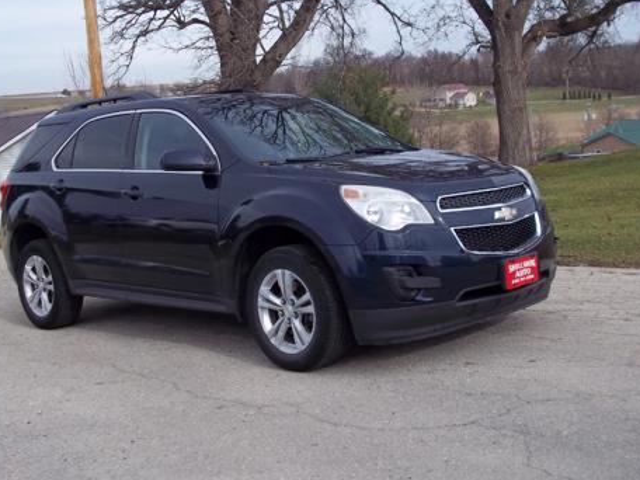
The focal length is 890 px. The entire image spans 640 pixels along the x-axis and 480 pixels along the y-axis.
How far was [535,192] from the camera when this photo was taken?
244 inches

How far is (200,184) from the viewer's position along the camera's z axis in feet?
20.4

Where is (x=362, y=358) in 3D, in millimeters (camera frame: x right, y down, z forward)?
(283, 787, 5936)

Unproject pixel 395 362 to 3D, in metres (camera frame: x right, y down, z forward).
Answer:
(0.48, 0.79, 5.79)

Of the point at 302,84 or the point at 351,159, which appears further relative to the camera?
the point at 302,84

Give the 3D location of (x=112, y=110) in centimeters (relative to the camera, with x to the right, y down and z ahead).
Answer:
(-171, -107, 729)

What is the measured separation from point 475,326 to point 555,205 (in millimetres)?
8877

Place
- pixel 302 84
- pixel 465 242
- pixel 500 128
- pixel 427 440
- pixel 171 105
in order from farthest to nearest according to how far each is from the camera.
pixel 500 128 > pixel 302 84 > pixel 171 105 > pixel 465 242 > pixel 427 440

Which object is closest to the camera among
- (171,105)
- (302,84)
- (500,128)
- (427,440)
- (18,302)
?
(427,440)

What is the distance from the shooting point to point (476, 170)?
5.88 meters

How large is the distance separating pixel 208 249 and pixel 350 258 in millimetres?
1247

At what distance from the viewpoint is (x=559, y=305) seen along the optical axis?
7064 millimetres

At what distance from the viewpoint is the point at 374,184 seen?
541 centimetres

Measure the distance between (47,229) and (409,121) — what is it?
118 feet

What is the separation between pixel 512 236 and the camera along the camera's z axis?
5709mm

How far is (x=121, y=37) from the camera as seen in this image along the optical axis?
17011 mm

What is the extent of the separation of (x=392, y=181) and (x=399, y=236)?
0.37m

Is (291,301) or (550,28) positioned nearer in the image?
(291,301)

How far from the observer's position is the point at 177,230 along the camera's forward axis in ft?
20.7

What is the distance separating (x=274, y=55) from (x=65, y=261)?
34.8ft

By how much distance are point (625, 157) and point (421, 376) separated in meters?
19.6

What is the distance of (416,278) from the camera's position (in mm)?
5244

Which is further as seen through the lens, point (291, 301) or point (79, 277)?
point (79, 277)
